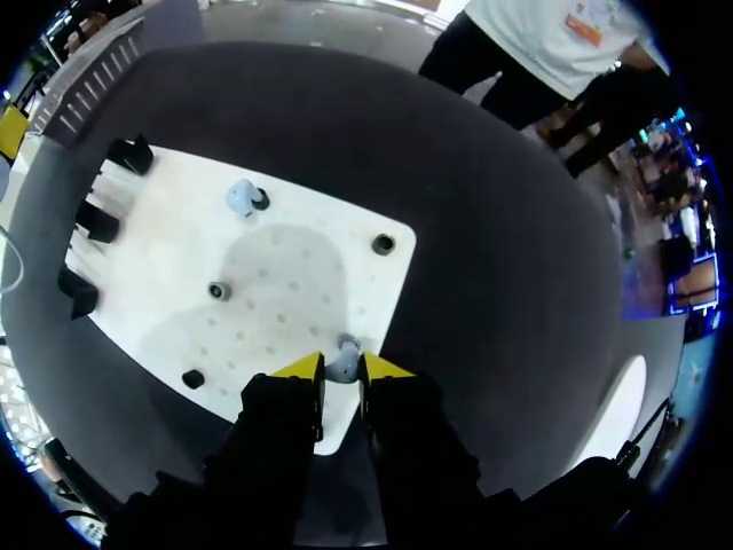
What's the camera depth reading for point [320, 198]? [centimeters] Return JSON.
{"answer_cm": 14.4}
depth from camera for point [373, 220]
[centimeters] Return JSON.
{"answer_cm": 14.6}
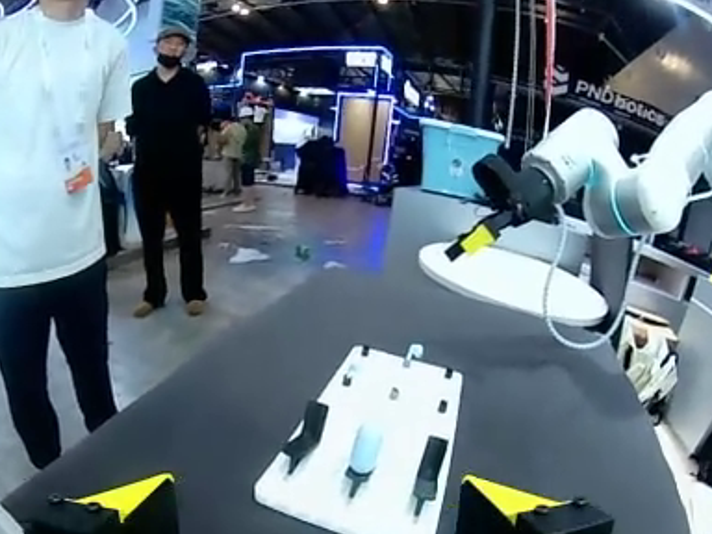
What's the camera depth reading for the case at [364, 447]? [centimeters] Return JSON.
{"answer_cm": 28.8}
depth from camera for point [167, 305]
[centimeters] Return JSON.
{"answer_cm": 215.4}
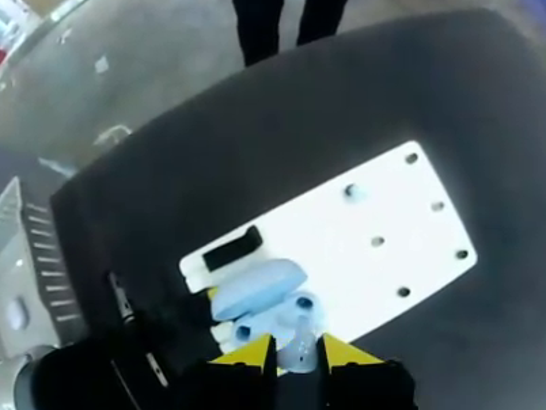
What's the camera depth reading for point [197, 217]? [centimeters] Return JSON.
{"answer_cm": 31.0}
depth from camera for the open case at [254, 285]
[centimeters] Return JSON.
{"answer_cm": 12.3}
